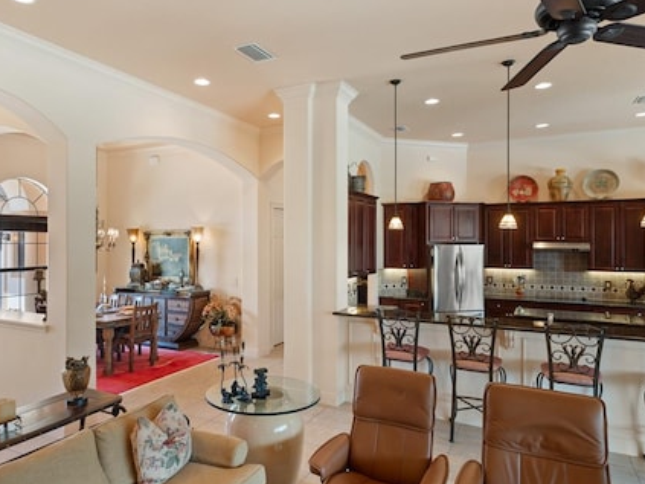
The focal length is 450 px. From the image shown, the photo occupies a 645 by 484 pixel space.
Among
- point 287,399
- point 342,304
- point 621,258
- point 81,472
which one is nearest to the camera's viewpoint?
point 81,472

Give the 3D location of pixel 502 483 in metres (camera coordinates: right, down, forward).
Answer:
(0.95, 1.28, 2.55)

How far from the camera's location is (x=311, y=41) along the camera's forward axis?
380cm

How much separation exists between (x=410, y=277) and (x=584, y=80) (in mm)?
4062

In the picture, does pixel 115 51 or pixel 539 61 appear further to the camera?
pixel 115 51

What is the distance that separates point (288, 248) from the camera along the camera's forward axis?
508cm

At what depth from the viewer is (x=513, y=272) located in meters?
8.06

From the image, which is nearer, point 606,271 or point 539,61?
point 539,61

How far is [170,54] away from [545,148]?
6.42 metres

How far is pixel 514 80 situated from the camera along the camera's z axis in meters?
3.03

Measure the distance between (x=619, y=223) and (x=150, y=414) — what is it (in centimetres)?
716

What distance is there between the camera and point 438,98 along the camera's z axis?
219 inches

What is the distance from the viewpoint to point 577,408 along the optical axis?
8.36 ft

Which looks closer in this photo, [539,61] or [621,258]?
[539,61]

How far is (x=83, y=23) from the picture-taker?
334 cm

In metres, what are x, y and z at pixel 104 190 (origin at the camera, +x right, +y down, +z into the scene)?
(-4.31, -1.02, 8.54)

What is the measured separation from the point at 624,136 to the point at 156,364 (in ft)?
26.0

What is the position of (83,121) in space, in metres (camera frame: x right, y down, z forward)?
(-2.29, -1.15, 4.11)

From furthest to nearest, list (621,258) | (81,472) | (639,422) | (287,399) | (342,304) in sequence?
(621,258)
(342,304)
(639,422)
(287,399)
(81,472)

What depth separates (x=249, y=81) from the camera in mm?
4720

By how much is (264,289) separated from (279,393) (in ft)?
12.5

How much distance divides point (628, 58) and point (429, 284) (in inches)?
166

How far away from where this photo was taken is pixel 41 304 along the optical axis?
23.0ft
